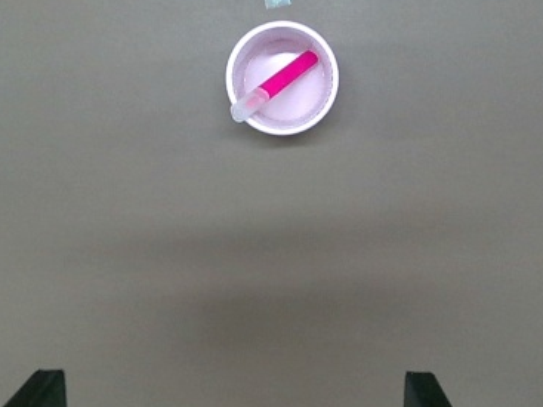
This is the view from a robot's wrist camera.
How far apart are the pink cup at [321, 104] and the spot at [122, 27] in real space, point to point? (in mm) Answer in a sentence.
The vector from the pink cup at [321, 104] to the spot at [122, 27] has a length of 207 millimeters.
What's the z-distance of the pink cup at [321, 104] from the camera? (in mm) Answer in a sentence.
The pink cup at [321, 104] lies at roughly 496 millimeters from the camera.
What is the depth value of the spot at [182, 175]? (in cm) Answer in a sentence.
The distance between the lens and the spot at [182, 175] is 56.6 centimeters.
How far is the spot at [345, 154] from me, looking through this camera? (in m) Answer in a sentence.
The distance between the lens and the spot at [345, 154] is 0.557 meters.
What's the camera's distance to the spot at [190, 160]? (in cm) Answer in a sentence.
Looking through the camera, the spot at [190, 160] is about 56.2 centimeters away.
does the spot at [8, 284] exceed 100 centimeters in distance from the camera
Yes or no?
no
